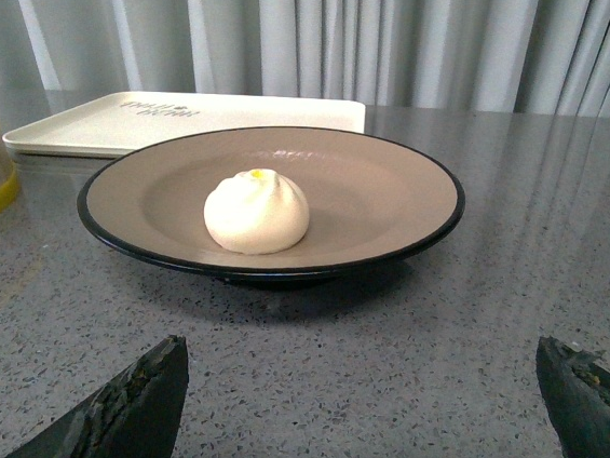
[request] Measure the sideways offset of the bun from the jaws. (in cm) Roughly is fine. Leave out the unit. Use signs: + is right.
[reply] -4
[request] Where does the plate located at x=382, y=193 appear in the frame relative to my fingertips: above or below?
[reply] above
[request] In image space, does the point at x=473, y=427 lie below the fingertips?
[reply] yes
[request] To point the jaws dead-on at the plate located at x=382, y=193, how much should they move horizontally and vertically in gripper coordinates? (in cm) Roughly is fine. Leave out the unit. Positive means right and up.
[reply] (4, -4)
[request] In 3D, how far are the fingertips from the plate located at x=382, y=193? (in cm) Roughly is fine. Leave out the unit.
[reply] 20
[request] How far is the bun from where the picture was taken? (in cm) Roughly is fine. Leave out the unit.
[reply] 22
